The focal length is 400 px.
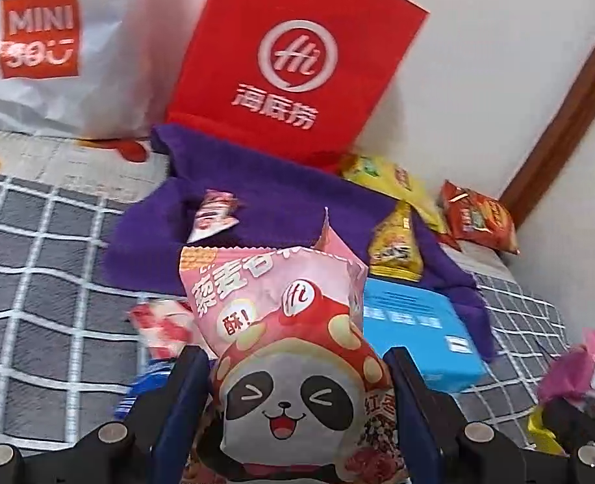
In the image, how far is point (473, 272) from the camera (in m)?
0.535

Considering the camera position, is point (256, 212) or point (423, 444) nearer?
point (423, 444)

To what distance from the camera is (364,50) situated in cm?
41.3

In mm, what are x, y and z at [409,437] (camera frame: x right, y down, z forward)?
(28, 48, 87)

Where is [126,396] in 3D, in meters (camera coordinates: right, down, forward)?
(-0.096, 0.086, 0.199)

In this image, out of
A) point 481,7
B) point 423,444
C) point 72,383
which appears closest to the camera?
point 423,444

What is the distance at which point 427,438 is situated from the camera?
0.076 meters

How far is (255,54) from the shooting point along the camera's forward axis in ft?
1.305

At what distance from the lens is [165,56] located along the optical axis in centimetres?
46.2

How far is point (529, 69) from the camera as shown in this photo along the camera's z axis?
1.971 ft

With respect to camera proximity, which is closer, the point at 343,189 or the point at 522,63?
the point at 343,189

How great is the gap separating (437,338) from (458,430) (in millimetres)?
213

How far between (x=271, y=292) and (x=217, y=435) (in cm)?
4.3

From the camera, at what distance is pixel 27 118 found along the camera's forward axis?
33.6 centimetres

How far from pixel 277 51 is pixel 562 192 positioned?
2.104ft

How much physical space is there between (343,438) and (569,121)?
0.828 metres

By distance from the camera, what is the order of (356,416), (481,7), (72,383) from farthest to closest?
(481,7), (72,383), (356,416)

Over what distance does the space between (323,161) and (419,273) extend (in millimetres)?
181

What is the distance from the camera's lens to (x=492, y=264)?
64.1cm

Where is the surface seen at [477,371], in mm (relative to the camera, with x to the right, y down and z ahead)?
(140, 99, 275)

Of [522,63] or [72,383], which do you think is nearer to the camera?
[72,383]

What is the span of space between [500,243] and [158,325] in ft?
2.186

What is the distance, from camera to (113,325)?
0.234 m
